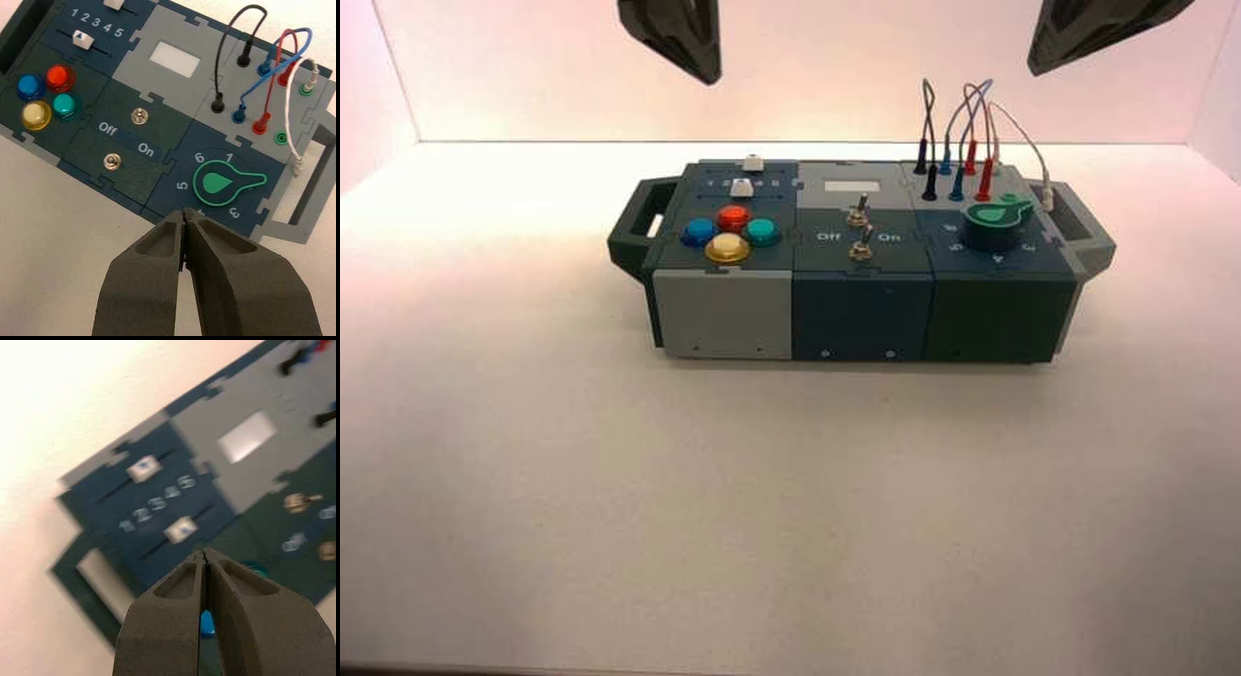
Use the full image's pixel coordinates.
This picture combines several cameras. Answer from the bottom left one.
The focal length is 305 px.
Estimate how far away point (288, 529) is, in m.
0.26
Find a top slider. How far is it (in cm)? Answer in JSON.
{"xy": [143, 467], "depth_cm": 24.2}
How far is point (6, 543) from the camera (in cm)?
30.0
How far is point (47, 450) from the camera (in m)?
0.31
